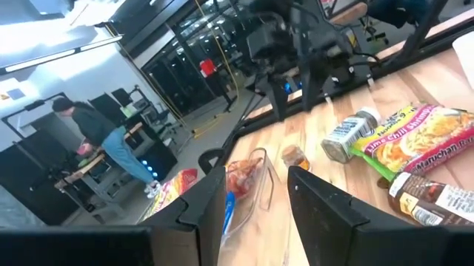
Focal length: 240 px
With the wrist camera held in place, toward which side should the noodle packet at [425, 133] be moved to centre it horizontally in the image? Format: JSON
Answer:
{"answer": "left"}
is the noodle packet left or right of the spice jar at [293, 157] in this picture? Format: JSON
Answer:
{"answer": "right"}
